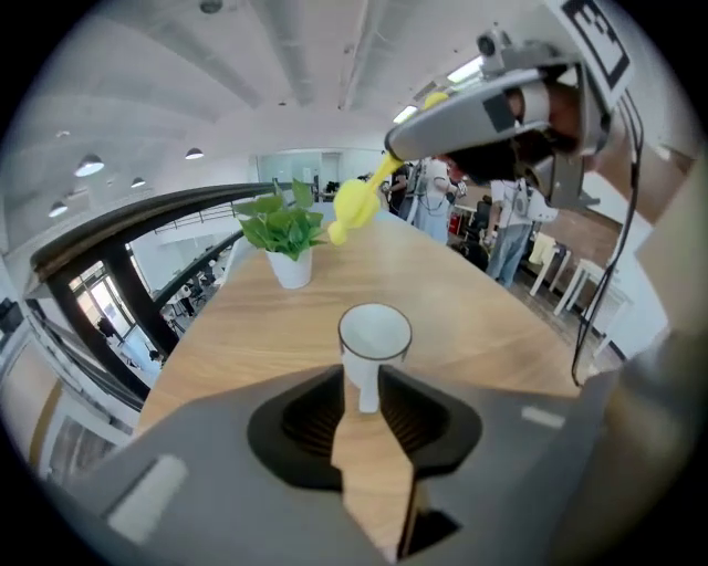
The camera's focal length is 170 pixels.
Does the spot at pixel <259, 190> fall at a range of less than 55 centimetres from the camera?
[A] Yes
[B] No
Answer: B
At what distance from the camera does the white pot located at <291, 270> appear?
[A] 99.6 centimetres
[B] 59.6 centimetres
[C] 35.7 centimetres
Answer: C
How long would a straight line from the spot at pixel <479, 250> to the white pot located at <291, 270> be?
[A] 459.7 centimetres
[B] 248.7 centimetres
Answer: B
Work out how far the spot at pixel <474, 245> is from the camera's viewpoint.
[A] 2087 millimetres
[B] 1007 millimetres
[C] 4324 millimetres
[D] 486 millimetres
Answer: A
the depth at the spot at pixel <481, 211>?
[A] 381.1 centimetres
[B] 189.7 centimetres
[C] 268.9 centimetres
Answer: C
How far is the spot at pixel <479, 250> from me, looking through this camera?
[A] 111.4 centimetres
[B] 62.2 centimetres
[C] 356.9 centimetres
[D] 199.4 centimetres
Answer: D
